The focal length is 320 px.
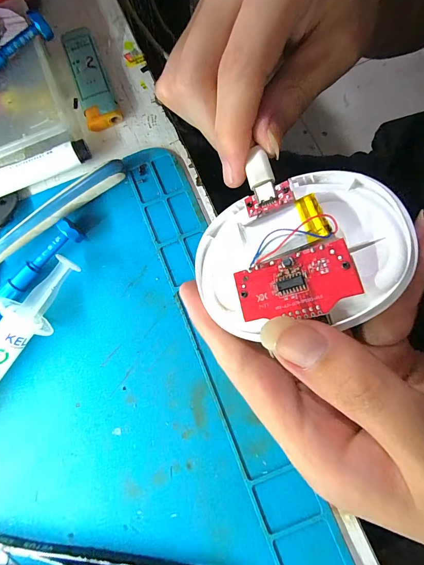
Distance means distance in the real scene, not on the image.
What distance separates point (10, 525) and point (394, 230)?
226mm

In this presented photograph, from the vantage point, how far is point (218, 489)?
0.580ft

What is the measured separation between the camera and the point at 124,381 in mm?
182

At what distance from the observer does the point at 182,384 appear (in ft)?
0.594

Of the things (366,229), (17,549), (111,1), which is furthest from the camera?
(111,1)

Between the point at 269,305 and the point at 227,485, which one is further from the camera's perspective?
the point at 227,485

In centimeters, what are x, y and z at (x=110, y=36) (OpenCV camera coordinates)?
(-7.4, -18.1, 20.1)

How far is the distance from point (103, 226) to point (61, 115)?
0.068 metres

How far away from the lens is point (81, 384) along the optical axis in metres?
0.183

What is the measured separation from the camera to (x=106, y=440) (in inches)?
7.06

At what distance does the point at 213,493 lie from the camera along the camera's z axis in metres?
0.176

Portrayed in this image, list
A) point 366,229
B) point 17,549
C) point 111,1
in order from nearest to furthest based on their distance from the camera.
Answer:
1. point 366,229
2. point 17,549
3. point 111,1

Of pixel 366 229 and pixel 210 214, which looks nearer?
pixel 366 229

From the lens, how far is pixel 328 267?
114 millimetres

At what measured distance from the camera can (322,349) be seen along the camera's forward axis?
113 millimetres

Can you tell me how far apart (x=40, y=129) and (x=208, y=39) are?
0.109m

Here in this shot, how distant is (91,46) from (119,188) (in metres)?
0.106

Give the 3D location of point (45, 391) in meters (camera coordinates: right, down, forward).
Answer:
(-0.094, 0.057, 0.183)

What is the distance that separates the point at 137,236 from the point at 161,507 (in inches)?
5.55

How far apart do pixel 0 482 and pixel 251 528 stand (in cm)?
13.2

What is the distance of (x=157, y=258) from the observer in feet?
0.606

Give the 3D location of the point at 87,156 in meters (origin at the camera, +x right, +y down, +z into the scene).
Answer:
(-0.078, -0.082, 0.183)

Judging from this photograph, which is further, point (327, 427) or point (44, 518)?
point (44, 518)
